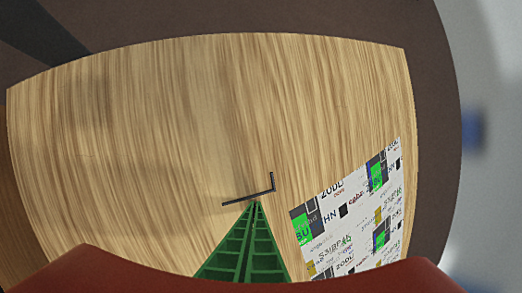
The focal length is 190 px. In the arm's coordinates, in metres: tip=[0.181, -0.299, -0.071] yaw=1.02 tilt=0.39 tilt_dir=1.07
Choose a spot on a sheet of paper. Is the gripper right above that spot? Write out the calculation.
Sheet of paper: pixel (354, 219)
Going straight down, the gripper lands at: (254, 204)
Offset right in the image ~ 0.134 m
Offset up in the image ~ -0.052 m
Image right, in the arm's axes = (cos(yaw), sin(yaw)) = (cos(1.02), sin(1.02)) = (0.523, 0.852)
Image up, in the arm's axes = (-sin(yaw), cos(yaw)) = (-0.852, 0.523)
Move = offset right * image right + offset up * image up = 0.134 * (0.523, 0.852) + (-0.052) * (-0.852, 0.523) = (0.114, 0.087) m
Target = tip + move = (0.181, -0.299) + (0.114, 0.087) = (0.295, -0.212) m
Length of the move = sqrt(0.114**2 + 0.087**2) = 0.143 m
Lined up (within 0.02 m)? 0.143 >= 0.02, so no
